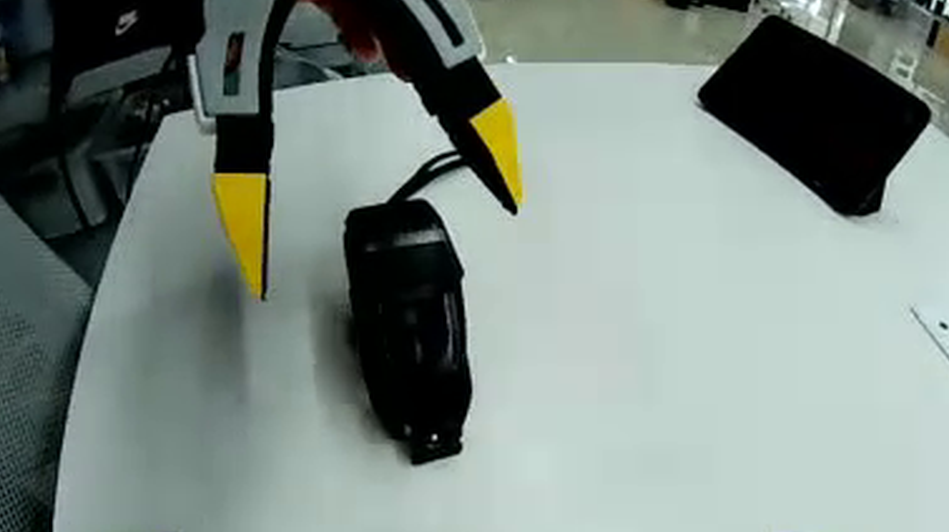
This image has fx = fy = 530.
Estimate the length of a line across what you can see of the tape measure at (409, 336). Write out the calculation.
Real size ≈ 11.5 cm
Endpoints: (398, 197), (419, 460)
Size in pixels = √((419 - 398)² + (460 - 197)²) = 264 px
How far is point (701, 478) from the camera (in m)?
0.224
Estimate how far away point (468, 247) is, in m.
0.336
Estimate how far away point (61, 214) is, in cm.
111.3
